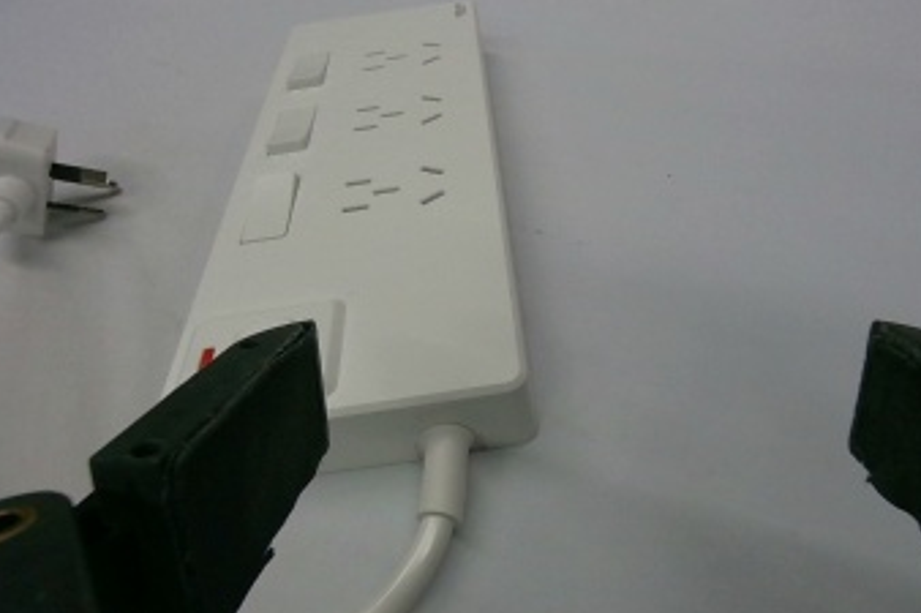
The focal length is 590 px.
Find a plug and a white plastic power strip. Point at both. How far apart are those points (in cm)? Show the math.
Plug: pixel (23, 143), depth ≈ 19.9 cm
White plastic power strip: pixel (363, 243), depth ≈ 16.5 cm
Offset in the image plane ≈ 13.1 cm
Depth offset = 19.9 − 16.5 = 3.4 cm
Distance = √(offset in the image plane² + depth offset²) = √(13.1² + 3.4²) = 13.5 cm
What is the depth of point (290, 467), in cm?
8.0
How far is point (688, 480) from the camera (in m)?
0.137
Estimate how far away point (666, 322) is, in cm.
16.8
